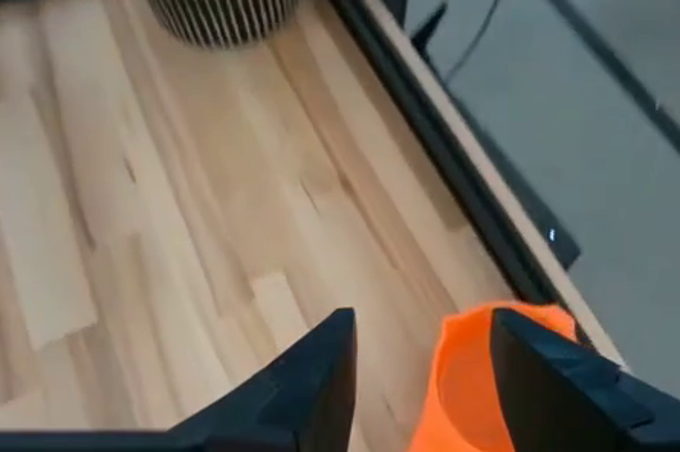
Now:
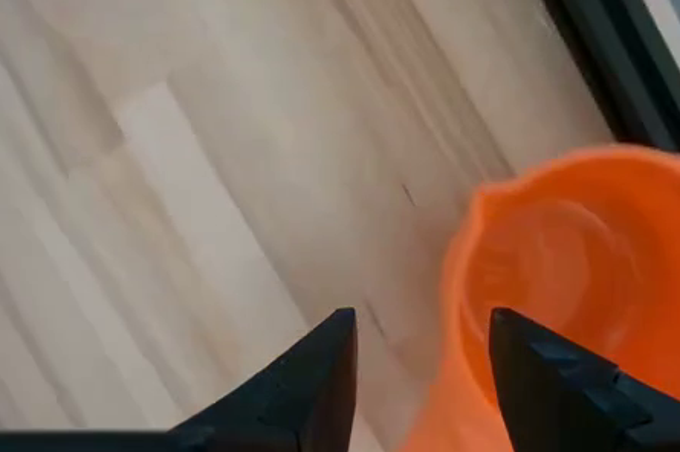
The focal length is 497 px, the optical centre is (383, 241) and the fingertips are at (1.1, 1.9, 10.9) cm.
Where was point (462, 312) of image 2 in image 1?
[438, 388]
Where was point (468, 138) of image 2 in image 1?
[440, 302]
